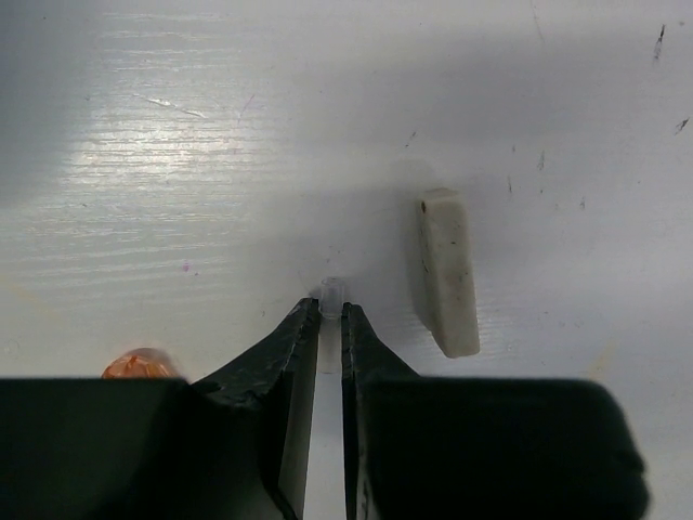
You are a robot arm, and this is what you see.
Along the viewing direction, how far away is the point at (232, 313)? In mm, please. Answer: 148 millimetres
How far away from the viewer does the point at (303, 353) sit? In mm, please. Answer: 97 millimetres
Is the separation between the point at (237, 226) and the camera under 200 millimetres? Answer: yes
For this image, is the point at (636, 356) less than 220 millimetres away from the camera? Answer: yes
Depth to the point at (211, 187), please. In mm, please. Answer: 136 millimetres
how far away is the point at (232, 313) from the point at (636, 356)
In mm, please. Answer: 159 millimetres
